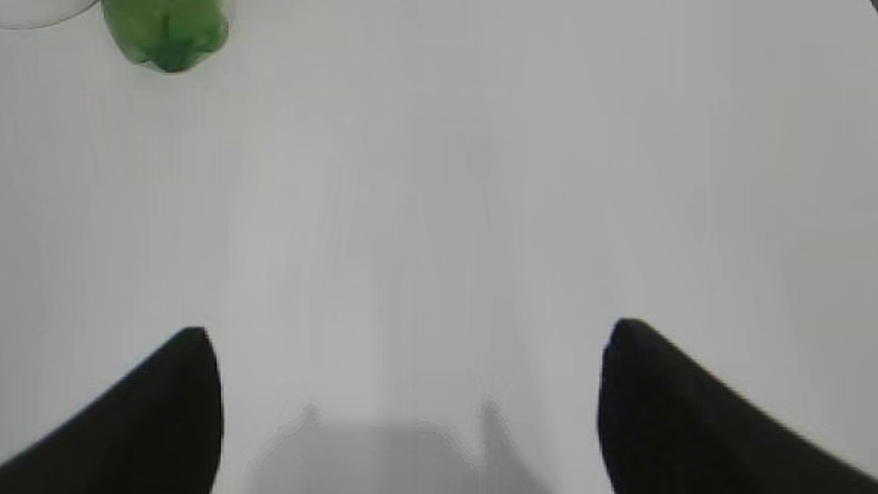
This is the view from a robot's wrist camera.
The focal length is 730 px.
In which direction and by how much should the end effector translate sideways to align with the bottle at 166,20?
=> For the bottle at 166,20: 12.2 cm left.
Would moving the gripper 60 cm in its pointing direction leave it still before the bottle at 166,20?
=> nope
